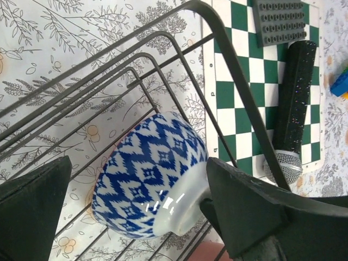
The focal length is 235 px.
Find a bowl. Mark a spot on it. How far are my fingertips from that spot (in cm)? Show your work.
Where the fingertips would meet: at (137, 162), depth: about 14.9 cm
Bowl: at (148, 174), depth: about 15.8 cm
Forward = object depth - fingertip depth = 15.8 - 14.9 = 0.9 cm
Right of the fingertips: about 0.7 cm
Down from the fingertips: about 0.9 cm
Total distance = sqrt(forward^2 + right^2 + down^2) = sqrt(0.9^2 + 0.7^2 + 0.9^2) = 1.5 cm
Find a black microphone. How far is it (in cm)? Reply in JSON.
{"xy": [291, 103], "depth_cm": 35.3}
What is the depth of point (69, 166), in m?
0.15
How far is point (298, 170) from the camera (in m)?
0.33
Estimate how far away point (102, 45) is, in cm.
23.0
